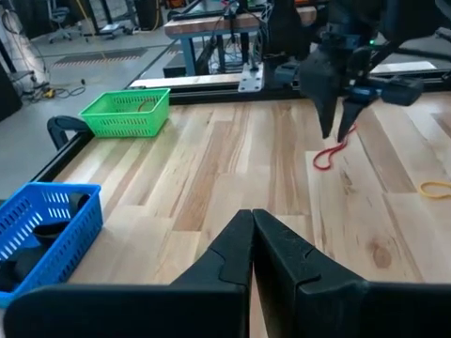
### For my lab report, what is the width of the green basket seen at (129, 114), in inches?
6.4

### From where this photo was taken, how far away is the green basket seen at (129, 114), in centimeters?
55.0

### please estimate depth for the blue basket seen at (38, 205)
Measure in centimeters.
39.7

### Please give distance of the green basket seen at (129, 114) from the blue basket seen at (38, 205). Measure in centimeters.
22.5

